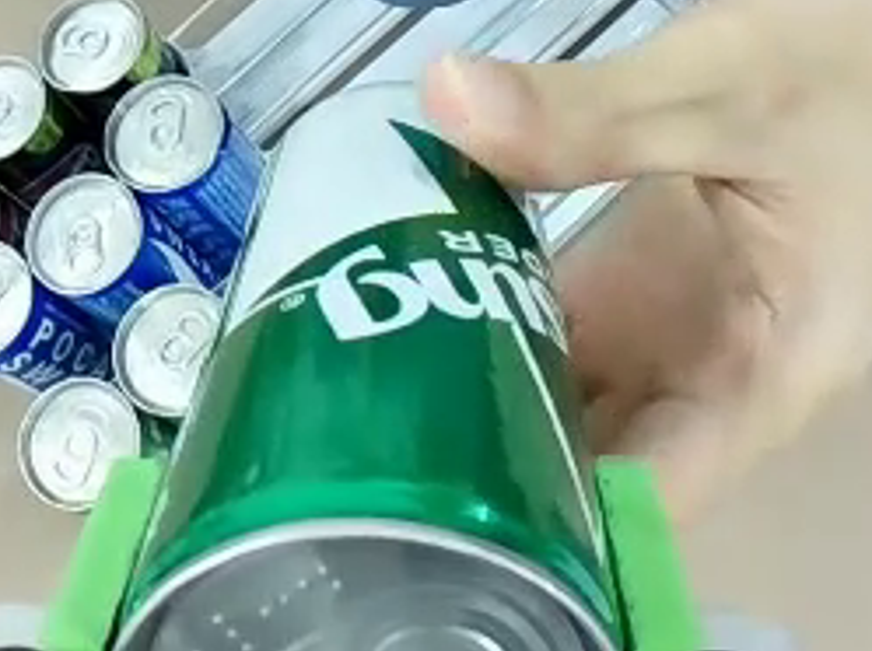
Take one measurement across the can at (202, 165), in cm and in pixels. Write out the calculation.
Real size ≈ 4.9 cm
Opposite edges: (149, 208), (242, 134)
Size in pixels = sqrt((242 - 149)^2 + (208 - 134)^2) = 119 px
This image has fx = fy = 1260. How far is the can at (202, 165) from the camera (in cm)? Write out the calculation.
Depth = focal length * real size / size in pixels = 1260 * 4.9 / 119 = 51.9 cm
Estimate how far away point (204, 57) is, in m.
0.68
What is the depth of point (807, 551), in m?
0.53
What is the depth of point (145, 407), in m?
0.48
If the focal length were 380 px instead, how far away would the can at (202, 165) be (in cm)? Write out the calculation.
Depth = focal length * real size / size in pixels = 380 * 4.9 / 119 = 15.6 cm
